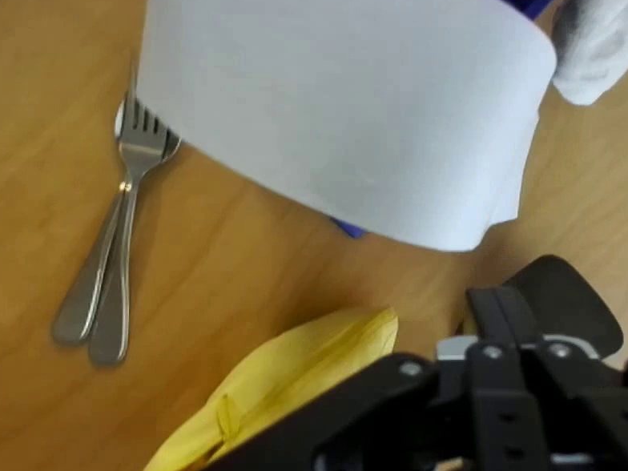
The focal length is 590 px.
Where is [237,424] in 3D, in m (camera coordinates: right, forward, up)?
(-0.048, 0.380, -0.120)

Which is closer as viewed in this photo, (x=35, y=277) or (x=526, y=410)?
(x=526, y=410)

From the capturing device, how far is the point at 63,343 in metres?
0.415

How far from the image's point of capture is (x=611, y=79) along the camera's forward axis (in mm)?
218

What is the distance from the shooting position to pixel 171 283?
41.5cm

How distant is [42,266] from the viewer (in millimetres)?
411

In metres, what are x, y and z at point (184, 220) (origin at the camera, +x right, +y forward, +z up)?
(-0.085, 0.410, 0.010)

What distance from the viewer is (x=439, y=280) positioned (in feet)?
1.387

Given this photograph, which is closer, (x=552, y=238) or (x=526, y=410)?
(x=526, y=410)

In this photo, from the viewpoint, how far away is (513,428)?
0.090 metres

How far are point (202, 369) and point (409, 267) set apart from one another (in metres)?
0.163

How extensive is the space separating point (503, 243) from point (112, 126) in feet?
0.917

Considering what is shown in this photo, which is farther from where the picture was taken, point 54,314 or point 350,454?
point 54,314

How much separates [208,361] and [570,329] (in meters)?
0.256

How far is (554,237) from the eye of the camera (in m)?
0.423

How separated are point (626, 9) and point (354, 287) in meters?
0.276

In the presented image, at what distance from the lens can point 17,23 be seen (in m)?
0.393

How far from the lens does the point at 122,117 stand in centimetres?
39.3

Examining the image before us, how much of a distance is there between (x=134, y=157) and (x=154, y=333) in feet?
0.392

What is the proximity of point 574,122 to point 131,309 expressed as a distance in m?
0.339

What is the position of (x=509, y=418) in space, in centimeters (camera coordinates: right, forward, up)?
(3.2, 9.3, -3.0)
